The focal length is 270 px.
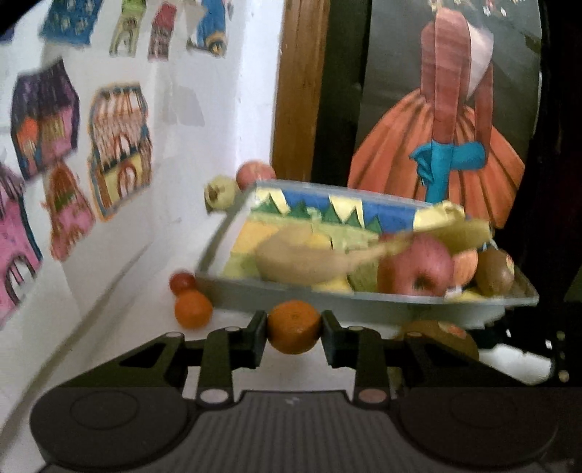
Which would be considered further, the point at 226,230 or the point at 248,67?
the point at 248,67

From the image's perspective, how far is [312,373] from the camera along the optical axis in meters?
0.180

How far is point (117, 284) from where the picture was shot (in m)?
0.198

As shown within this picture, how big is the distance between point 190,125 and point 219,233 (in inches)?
5.68

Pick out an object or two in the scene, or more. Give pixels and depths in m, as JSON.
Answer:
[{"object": "small red fruit", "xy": [182, 282], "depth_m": 0.220}, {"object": "grey tray", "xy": [364, 304], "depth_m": 0.204}]

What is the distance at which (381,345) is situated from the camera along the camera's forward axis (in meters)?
0.093

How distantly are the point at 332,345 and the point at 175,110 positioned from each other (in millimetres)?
275

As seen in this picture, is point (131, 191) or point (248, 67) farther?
point (248, 67)

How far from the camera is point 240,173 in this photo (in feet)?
1.409

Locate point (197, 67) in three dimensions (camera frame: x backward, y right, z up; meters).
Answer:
(-0.257, -0.116, 0.226)

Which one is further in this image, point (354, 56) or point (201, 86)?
point (354, 56)

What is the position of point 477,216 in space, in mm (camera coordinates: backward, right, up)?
(-729, 603, 119)

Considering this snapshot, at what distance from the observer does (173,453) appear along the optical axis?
0.116 ft

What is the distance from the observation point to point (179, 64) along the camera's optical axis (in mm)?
219

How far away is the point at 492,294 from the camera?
0.787ft

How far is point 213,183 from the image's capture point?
36.7 centimetres

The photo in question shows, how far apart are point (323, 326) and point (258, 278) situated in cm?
13.4

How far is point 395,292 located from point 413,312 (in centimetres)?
2.4
